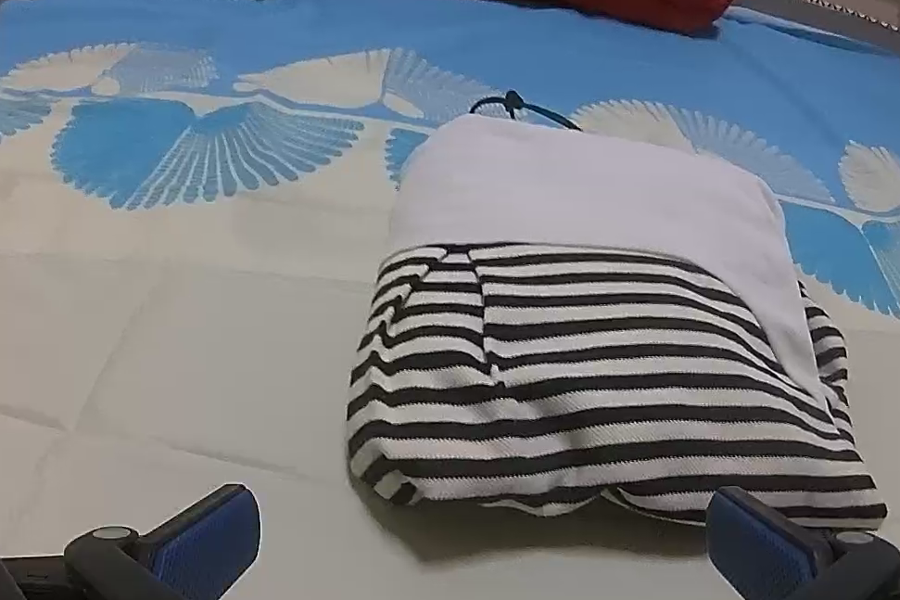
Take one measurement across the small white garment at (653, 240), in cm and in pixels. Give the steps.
Real span ~ 24.1 cm
Edges: (411, 158), (798, 289)
Span in the image = sqrt((798 - 411)**2 + (289 - 158)**2) = 409 px
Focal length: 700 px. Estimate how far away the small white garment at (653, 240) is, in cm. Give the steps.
Distance from the camera = focal length * real span / span in the image = 700 * 24.1 / 409 = 41.2 cm
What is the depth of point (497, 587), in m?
0.280
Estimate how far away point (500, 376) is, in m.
0.284
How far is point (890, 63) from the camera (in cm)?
105.6
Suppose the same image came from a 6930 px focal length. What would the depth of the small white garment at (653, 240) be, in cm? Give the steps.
Distance from the camera = focal length * real span / span in the image = 6930 * 24.1 / 409 = 408.3 cm
